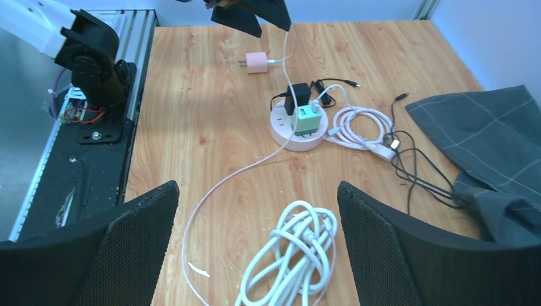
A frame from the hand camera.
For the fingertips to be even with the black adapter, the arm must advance 28.3 centimeters.
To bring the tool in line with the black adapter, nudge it right.
